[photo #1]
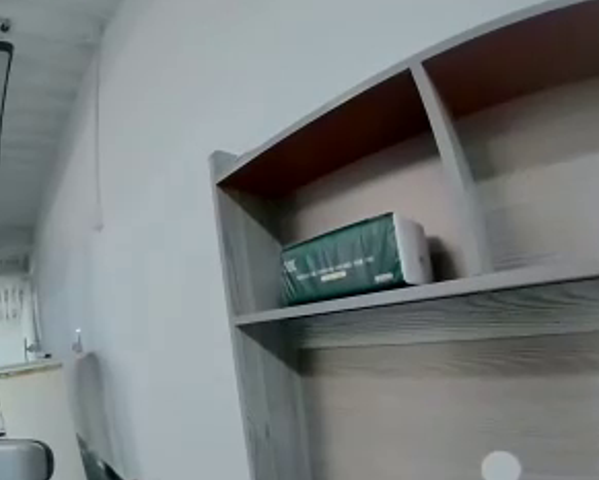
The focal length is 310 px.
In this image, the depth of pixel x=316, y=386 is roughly 46 cm.
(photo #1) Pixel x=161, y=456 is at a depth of 78 cm.
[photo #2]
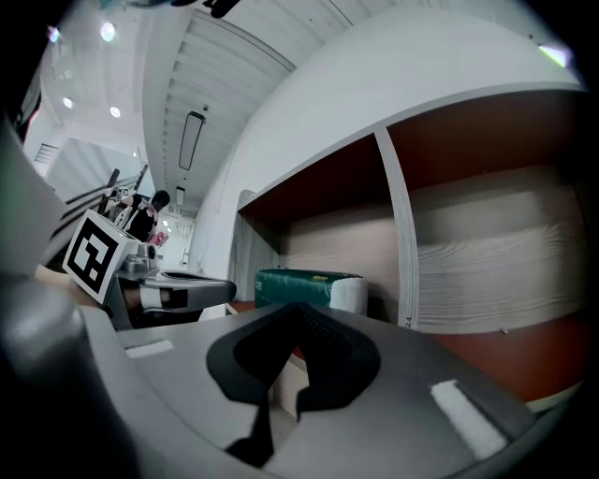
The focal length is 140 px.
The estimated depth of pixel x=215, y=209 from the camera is 134 cm.
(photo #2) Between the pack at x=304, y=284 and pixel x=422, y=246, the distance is 17 cm.
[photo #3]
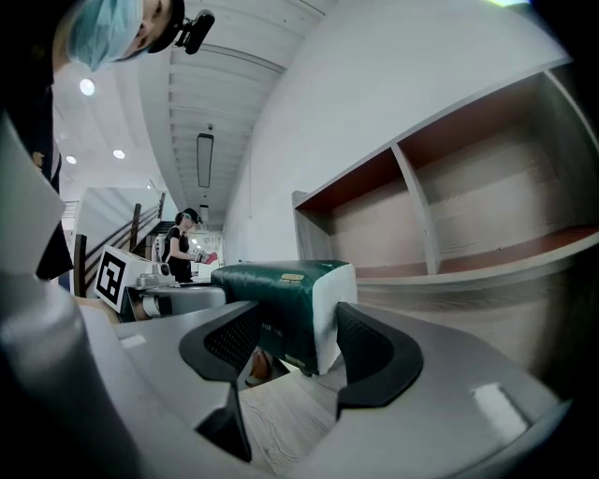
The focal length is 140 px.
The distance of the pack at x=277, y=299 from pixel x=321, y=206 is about 37 cm.
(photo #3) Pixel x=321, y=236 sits 46 cm from the camera.
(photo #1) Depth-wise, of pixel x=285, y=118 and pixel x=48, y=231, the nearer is pixel x=285, y=118.
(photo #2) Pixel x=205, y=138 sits 158 cm from the camera.
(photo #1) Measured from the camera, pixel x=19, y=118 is 178 cm away.
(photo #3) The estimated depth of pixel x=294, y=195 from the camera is 43 cm.
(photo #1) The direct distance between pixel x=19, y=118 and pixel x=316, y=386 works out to 269 cm.
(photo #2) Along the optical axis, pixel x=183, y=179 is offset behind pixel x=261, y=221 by 209 cm.
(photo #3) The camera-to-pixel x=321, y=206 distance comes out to 43 cm.
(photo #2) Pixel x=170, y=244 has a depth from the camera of 334 cm.
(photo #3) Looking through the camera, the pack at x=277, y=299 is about 10 cm away.
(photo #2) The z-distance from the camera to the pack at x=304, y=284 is 15 cm.
